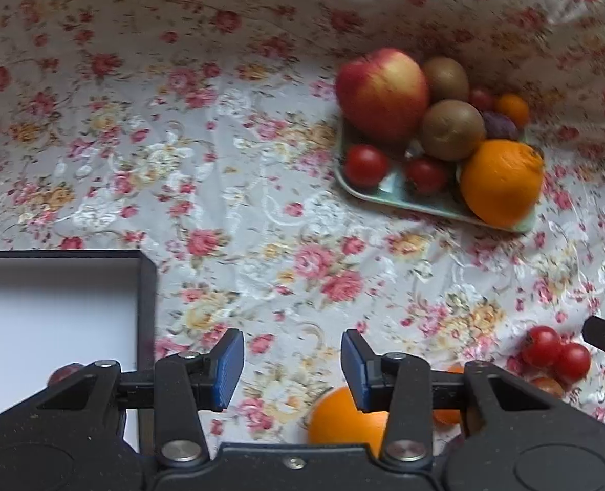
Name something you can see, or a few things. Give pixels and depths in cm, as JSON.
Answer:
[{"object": "pale green tray", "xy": [400, 197], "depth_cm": 29.7}, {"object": "loose orange", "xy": [343, 420], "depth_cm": 19.3}, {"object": "white-lined black box", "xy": [11, 315], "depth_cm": 23.9}, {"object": "flowered cloth", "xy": [241, 223], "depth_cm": 28.5}, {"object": "apple", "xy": [382, 92], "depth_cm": 25.5}]

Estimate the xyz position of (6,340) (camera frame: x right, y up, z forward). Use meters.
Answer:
(-0.238, -0.076, 0.233)

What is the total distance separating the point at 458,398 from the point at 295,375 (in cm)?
17.0

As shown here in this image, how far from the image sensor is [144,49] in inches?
11.94

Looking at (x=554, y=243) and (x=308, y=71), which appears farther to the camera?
(x=308, y=71)

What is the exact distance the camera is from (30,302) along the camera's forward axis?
0.802 ft

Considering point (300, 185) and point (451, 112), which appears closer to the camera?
point (451, 112)

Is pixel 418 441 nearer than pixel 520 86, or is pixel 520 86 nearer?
pixel 418 441

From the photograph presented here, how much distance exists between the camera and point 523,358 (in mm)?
252

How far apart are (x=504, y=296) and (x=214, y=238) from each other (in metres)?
0.233

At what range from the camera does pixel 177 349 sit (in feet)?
0.814

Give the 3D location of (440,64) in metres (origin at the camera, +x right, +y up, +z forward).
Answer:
(0.119, 0.156, 0.287)

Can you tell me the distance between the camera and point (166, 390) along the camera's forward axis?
8.0cm

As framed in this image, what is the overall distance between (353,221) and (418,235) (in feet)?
0.173

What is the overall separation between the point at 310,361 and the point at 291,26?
0.292m

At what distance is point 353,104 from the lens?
0.272 m

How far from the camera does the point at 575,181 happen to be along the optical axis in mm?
324

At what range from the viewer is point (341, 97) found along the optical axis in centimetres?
28.1
